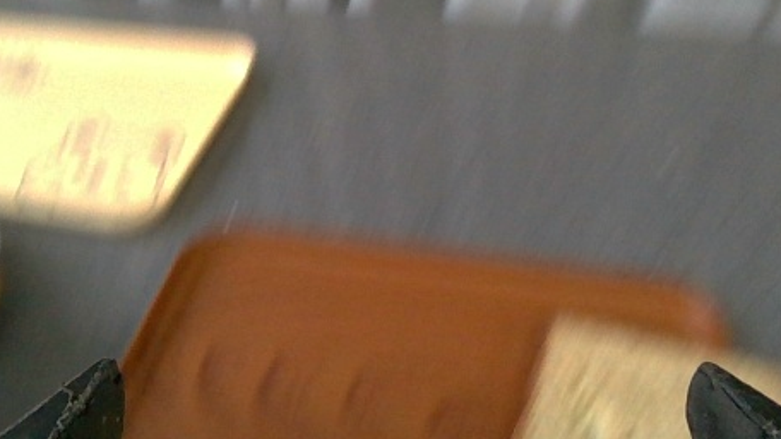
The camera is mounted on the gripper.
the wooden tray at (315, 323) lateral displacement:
left 27 millimeters
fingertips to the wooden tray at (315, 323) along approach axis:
223 millimeters
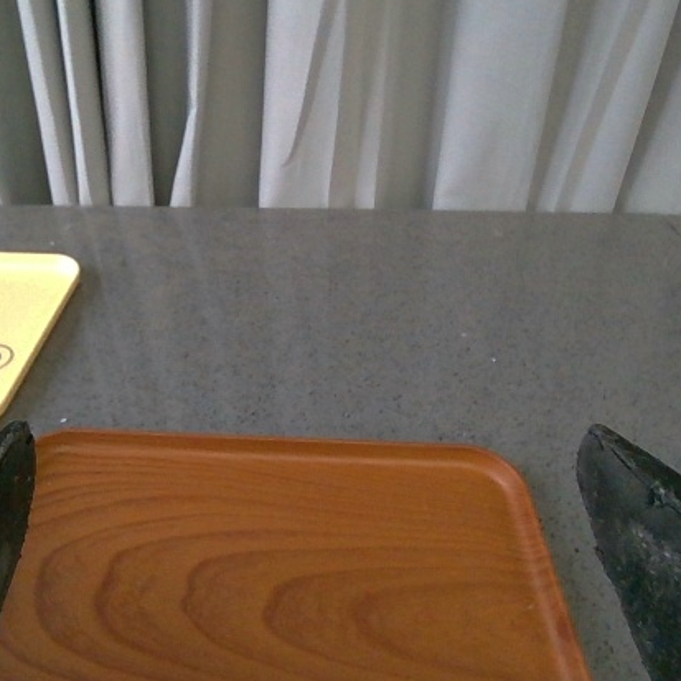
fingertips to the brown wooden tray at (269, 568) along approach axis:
150 millimeters
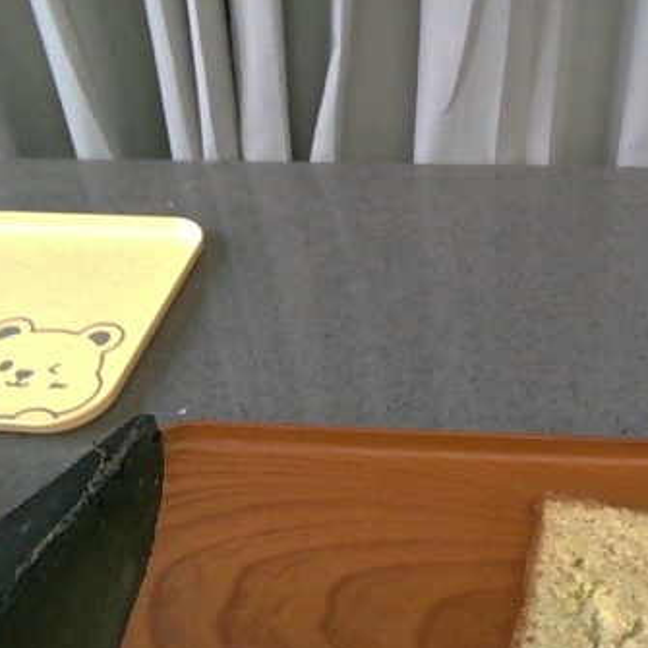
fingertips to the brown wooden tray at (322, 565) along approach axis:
162 millimeters
